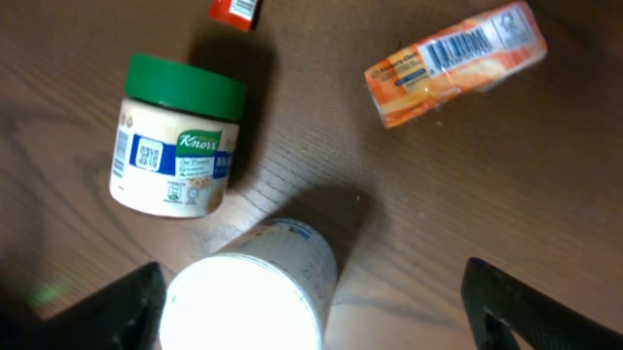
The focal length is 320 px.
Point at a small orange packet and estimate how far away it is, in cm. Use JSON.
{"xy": [479, 52], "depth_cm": 13.9}
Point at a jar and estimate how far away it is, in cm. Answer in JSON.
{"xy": [180, 115], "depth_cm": 16.3}
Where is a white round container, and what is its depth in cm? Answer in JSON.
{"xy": [249, 296], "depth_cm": 14.1}
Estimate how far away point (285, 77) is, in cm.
21.1
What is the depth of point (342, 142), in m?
0.208
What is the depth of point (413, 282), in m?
0.208
